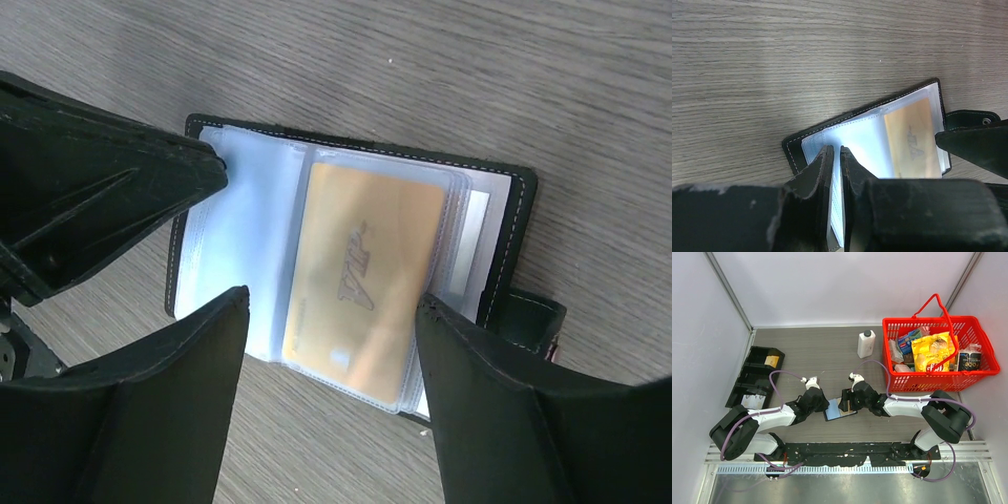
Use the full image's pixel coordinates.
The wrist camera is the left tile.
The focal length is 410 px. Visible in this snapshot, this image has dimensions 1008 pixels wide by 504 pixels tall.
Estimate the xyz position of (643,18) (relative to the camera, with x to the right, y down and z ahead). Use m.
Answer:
(0.088, -0.067, 0.118)

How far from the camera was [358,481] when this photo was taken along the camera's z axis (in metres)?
0.182

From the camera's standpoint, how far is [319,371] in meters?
0.171

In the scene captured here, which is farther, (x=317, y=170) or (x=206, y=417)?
(x=317, y=170)

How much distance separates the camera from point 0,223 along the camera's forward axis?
133 millimetres

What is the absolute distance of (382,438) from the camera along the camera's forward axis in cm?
17.4

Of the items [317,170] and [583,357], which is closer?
[583,357]

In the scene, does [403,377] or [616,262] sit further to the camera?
[403,377]

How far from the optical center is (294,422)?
0.194 meters

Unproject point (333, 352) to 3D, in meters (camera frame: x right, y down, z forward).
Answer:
(-0.002, 0.041, 0.166)

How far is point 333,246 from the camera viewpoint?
16.0 cm

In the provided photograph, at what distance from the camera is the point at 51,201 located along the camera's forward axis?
141 millimetres

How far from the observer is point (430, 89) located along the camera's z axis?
5.78 inches

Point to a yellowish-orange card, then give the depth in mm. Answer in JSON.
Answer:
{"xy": [362, 278], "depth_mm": 156}

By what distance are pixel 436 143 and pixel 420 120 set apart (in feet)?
0.033

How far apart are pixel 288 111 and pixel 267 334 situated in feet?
0.316

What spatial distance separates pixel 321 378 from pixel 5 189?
0.429ft

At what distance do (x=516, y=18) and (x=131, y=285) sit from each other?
22.5 centimetres
